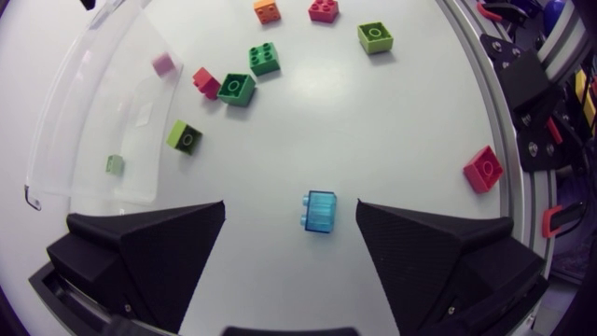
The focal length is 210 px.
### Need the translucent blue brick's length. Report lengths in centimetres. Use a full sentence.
The length of the translucent blue brick is about 3.1 cm.

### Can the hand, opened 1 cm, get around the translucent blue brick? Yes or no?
No.

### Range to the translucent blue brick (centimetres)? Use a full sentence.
The translucent blue brick is at a depth of 15.3 cm.

